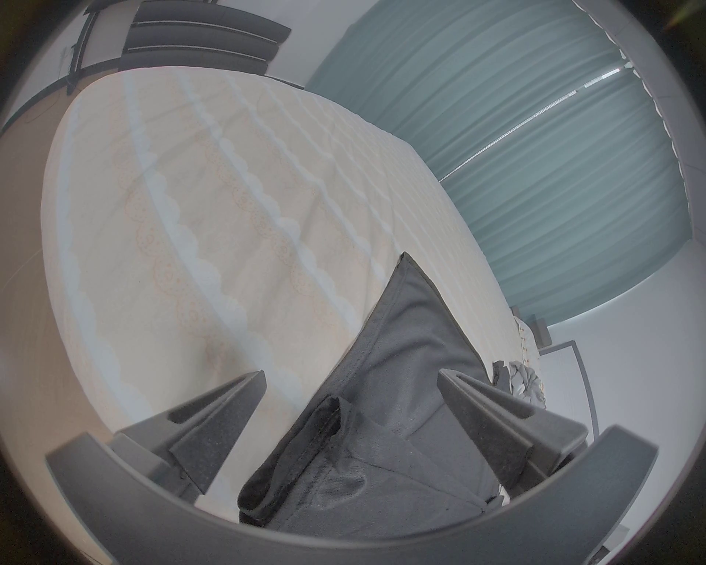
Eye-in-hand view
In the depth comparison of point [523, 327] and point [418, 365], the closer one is point [418, 365].
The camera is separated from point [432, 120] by 109.9 cm.
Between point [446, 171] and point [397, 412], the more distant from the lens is point [446, 171].
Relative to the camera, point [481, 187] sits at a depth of 118.2 cm.
